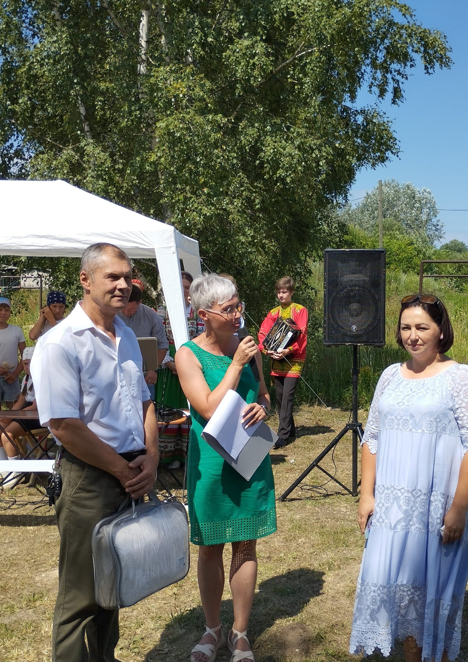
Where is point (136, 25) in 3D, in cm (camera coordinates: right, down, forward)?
(-179, -558, 1295)

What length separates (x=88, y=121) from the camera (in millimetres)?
12590

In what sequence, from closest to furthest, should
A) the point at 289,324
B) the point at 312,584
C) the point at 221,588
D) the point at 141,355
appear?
the point at 141,355 → the point at 221,588 → the point at 312,584 → the point at 289,324

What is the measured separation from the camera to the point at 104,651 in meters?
2.82

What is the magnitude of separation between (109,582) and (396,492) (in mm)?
1223

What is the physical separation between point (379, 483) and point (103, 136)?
11.0m

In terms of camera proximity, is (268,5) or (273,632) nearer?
(273,632)

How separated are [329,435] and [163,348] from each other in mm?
3103

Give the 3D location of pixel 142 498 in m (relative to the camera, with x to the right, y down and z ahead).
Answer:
(-0.38, 0.70, 2.87)

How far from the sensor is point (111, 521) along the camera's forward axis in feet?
8.45

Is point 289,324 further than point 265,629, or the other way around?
point 289,324

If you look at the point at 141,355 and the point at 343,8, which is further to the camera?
the point at 343,8

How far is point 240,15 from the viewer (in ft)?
38.4

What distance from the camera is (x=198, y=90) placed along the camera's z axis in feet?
34.6

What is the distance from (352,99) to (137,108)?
15.6ft

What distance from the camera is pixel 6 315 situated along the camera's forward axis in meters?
7.21

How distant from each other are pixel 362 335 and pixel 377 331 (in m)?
0.13

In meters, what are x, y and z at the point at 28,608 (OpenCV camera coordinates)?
(-1.22, 1.65, 4.08)

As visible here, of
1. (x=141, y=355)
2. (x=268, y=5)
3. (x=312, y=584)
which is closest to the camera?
(x=141, y=355)

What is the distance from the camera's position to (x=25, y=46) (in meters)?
12.1

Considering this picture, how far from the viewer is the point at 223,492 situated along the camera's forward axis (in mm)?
3176

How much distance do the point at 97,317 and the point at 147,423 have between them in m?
0.51

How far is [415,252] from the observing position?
127 feet
